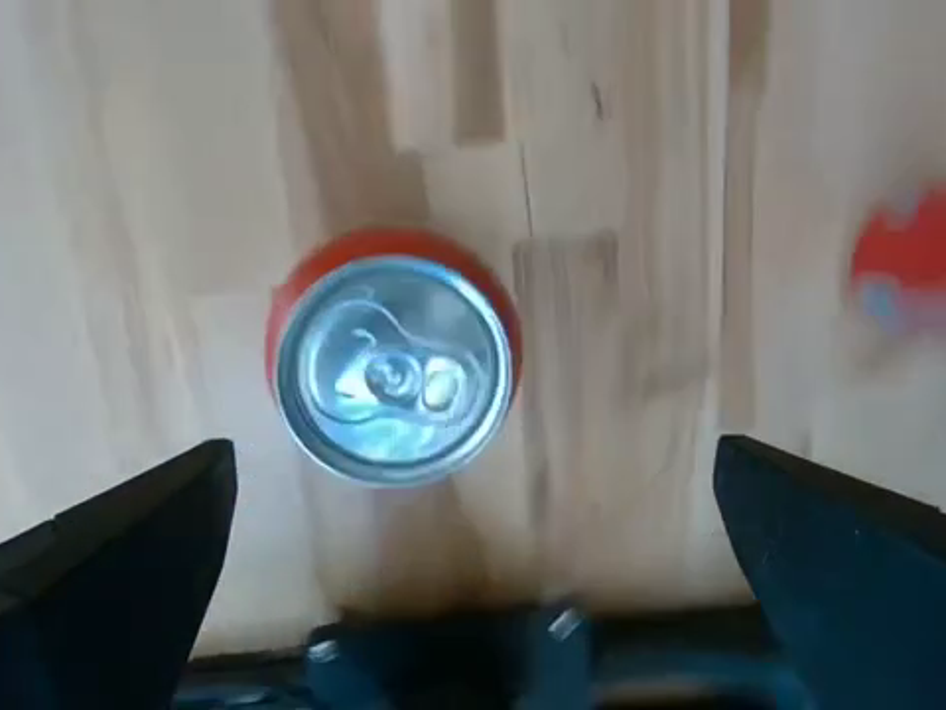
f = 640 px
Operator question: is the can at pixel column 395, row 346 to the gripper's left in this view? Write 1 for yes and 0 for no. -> 1
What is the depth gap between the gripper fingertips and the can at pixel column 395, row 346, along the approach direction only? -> 4 centimeters
